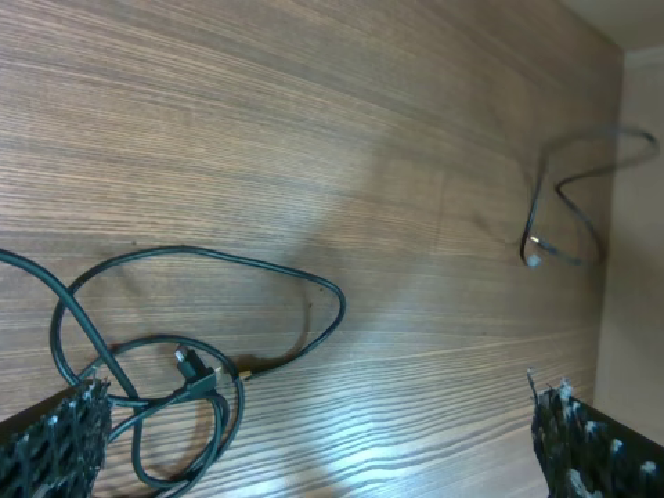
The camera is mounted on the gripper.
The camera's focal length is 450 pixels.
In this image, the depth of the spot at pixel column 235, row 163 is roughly 377 mm.
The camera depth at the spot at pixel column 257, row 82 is 384 mm.
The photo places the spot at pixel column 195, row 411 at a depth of 370 mm.
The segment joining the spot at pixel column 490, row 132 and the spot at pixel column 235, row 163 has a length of 362 mm.
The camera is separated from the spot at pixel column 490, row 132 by 583 mm.
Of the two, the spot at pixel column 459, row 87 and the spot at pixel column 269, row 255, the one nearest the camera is the spot at pixel column 269, row 255.
